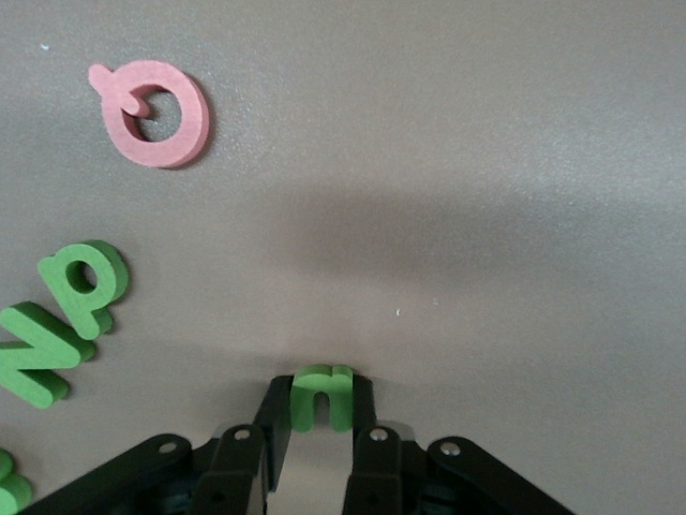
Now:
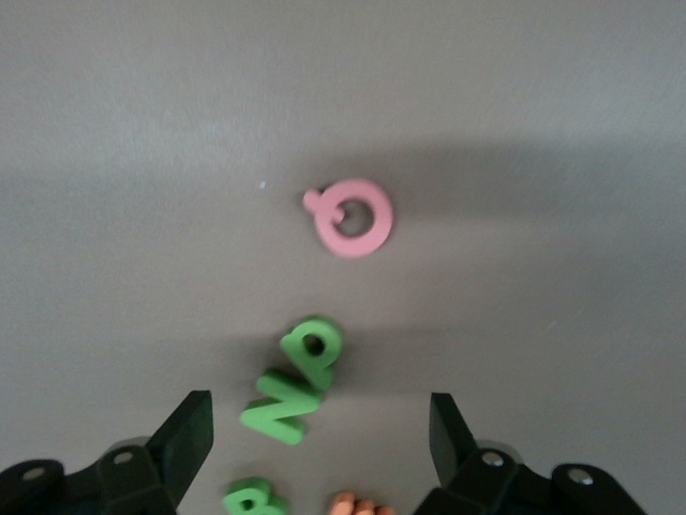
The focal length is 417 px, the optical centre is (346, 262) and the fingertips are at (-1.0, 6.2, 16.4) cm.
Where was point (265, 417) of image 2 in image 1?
[6, 365]
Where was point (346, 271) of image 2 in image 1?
[141, 185]
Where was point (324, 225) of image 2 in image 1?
[111, 115]
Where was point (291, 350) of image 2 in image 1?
[50, 279]
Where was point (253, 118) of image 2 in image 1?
out of view
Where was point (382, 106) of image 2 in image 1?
out of view
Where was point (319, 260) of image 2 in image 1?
[105, 162]
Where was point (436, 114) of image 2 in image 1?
out of view
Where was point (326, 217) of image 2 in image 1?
[115, 104]
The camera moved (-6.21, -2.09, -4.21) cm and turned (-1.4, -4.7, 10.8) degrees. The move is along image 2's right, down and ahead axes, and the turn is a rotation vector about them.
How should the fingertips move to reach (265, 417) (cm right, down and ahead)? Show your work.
In image 1: (6, 365)
Lens distortion: small
With the camera's turn undone = (6, 365) rotated by (1.4, 4.7, -10.8) degrees = (84, 403)
Disparity in x = 84 − 265 = -181 px
Pixels from centre = 84 − 346 = -262 px
Depth = (focal length × move right − pixels from centre × move ahead) ÷ disparity = (417 × (-6.21) − (-262) × (-4.21)) ÷ (-181) = (-2589.57 − 1103.02) ÷ (-181) = -3692.59 ÷ (-181) = 20.4 cm
Right of the camera = (x − centre x) × depth ÷ focal length = (265 − 346) × 20.4 ÷ 417 = -4.0 cm
Down from the camera = (y − centre y) × depth ÷ focal length = (417 − 262) × 20.4 ÷ 417 = 7.6 cm
From the fingertips = (right, down, depth) − fingertips = (-4.0, 7.6, 20.4) − (-1.0, 6.2, 16.4) = (-3.0, 1.4, 4.0) cm
Would the fingertips close on that exact spot? no
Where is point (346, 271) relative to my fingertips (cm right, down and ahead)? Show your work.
In image 1: (141, 185)
Lens distortion: small
With the camera's turn undone = (141, 185) rotated by (1.4, 4.7, -10.8) degrees = (170, 213)
Disparity in x = 170 − 346 = -176 px
Pixels from centre = 170 − 346 = -176 px
Depth = (focal length × move right − pixels from centre × move ahead) ÷ disparity = (417 × (-6.21) − (-176) × (-4.21)) ÷ (-176) = (-2589.57 − 740.96) ÷ (-176) = -3330.53 ÷ (-176) = 18.9 cm
Right of the camera = (x − centre x) × depth ÷ focal length = (346 − 346) × 18.9 ÷ 417 = 0.0 cm
Down from the camera = (y − centre y) × depth ÷ focal length = (271 − 262) × 18.9 ÷ 417 = 0.4 cm
From the fingertips = (right, down, depth) − fingertips = (0.0, 0.4, 18.9) − (-1.0, 6.2, 16.4) = (1.0, -5.8, 2.5) cm
Would the fingertips close on that exact spot? no
